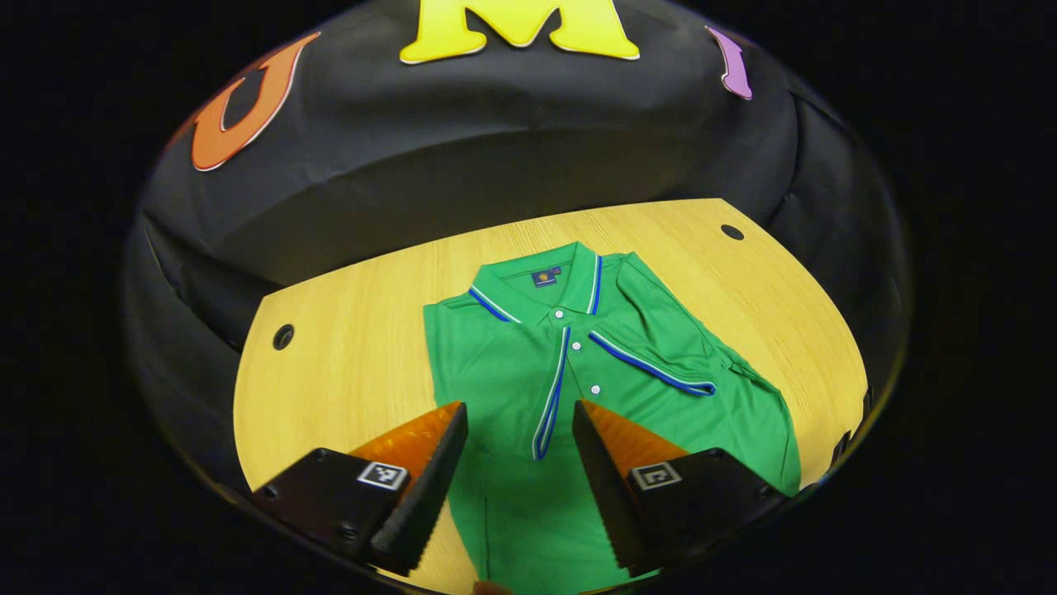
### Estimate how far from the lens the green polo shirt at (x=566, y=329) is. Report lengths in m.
0.270 meters

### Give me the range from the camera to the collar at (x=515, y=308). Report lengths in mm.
295 millimeters

